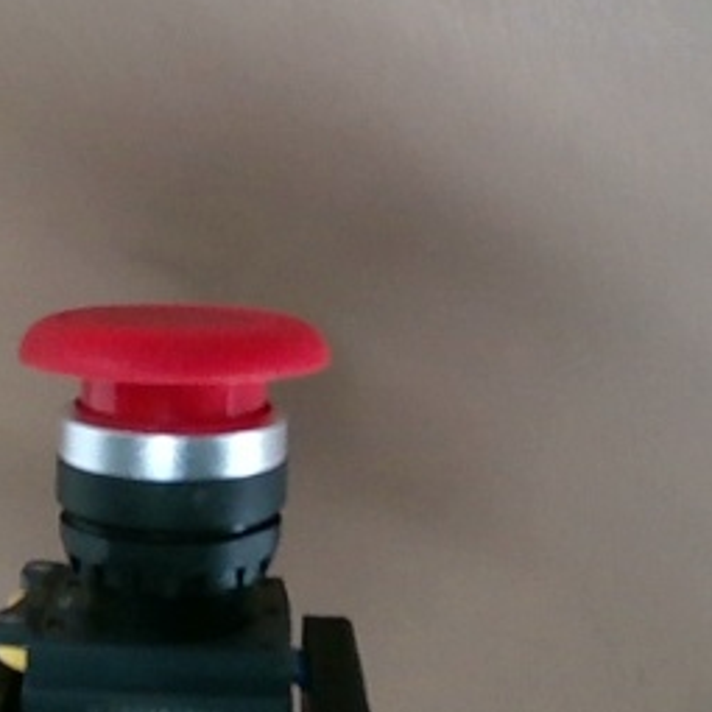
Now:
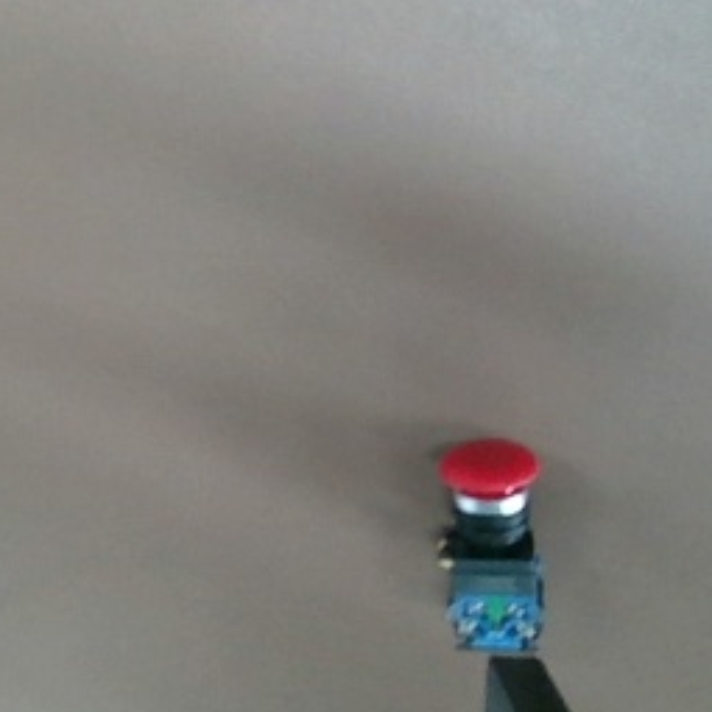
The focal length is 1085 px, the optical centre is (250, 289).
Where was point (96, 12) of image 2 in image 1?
out of view
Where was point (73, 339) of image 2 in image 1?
out of view
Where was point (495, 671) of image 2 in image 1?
on the gripper
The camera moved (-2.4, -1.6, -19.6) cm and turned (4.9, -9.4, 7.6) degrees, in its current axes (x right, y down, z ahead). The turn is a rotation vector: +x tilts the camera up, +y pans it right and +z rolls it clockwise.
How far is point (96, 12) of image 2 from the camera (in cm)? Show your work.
Same point in image 1: out of view, so can't triangulate
Depth: about 43.7 cm
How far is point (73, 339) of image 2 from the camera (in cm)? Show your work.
Same point in image 1: out of view, so can't triangulate
Depth: about 46.9 cm
